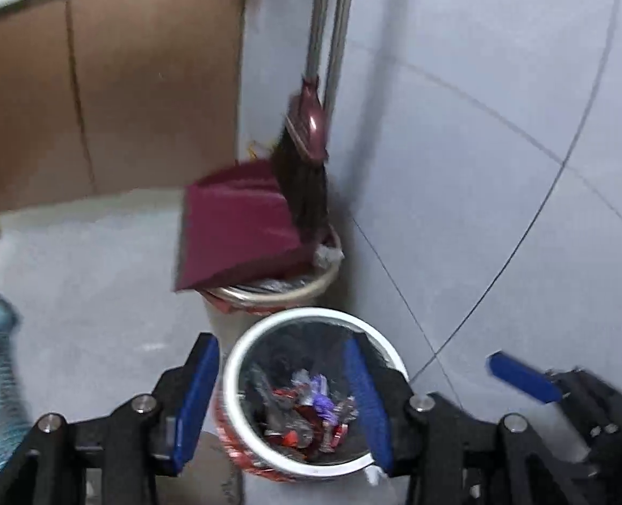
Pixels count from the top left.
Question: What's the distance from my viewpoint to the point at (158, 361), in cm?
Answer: approximately 64.7 cm

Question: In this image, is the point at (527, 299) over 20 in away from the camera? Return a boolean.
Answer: false

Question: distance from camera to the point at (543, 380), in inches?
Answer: approximately 6.2 in

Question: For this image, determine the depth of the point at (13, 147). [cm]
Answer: approximately 63.2 cm

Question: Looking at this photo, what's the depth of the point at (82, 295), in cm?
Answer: approximately 71.5 cm

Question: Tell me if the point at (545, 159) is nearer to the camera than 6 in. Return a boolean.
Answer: false

